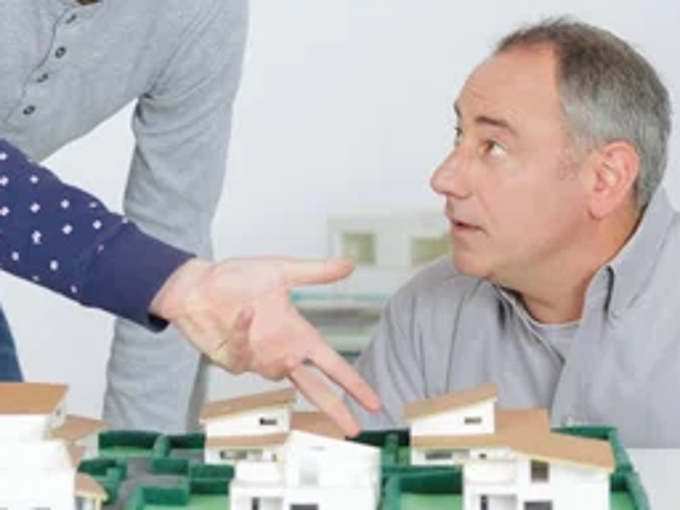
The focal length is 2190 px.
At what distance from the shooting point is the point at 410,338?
231 centimetres

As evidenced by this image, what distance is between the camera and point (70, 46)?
2.33m

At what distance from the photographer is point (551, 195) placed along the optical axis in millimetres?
2228

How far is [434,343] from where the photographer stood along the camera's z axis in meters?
2.29

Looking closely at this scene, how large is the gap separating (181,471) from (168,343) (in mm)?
741

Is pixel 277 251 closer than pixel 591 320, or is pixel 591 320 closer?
pixel 591 320

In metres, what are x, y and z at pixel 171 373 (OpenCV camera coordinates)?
(-0.19, 0.13, 2.41)

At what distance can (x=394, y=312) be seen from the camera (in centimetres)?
233

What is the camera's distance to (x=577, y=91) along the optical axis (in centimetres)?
226

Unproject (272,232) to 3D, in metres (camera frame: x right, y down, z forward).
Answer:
(-0.11, -0.04, 3.59)

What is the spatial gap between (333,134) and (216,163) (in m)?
1.08

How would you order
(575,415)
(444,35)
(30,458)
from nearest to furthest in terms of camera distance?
1. (30,458)
2. (575,415)
3. (444,35)

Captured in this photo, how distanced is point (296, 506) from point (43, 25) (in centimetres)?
95

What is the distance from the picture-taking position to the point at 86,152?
141 inches

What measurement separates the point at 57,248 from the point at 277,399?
211 mm

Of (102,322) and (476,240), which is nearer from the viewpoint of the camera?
(476,240)

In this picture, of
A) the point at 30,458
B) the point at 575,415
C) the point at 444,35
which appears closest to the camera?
the point at 30,458

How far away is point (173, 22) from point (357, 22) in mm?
1176

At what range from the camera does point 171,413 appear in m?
2.45

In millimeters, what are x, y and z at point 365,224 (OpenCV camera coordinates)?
(38, -47, 3349)

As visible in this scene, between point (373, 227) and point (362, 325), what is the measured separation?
30 cm

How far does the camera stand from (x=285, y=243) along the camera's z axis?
11.8 feet

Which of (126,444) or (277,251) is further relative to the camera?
(277,251)
